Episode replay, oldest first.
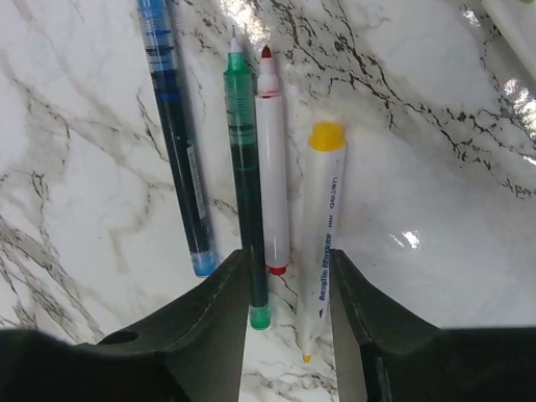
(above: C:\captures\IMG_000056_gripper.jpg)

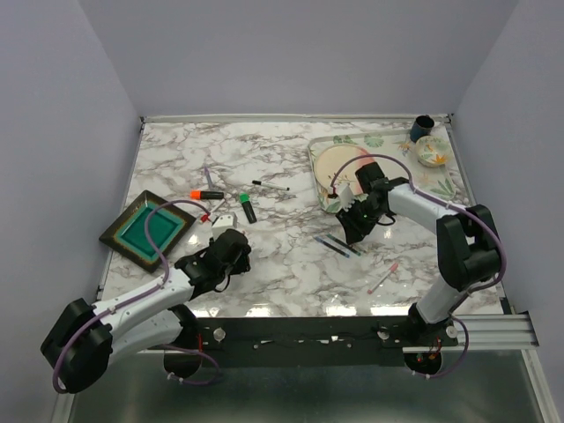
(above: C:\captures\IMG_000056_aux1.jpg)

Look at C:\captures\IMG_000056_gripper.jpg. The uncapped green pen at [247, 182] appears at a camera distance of 0.15 metres.
